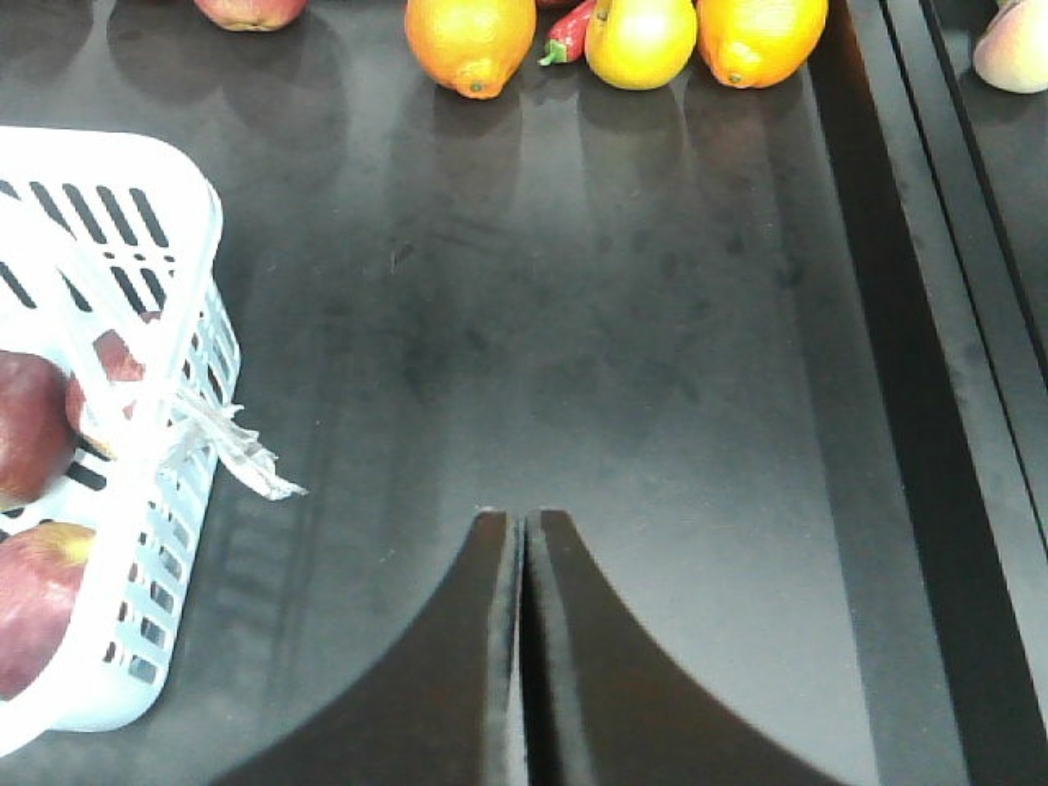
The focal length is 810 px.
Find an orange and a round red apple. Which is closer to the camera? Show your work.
Orange: pixel (470, 45), depth ≈ 56.9 cm
Round red apple: pixel (38, 441), depth ≈ 42.2 cm
Compare the depths: 42.2 < 56.9
Closer: round red apple
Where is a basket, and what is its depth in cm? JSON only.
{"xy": [115, 233], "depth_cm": 42.5}
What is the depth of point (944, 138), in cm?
54.0
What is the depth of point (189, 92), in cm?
62.0
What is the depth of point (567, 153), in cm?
60.6
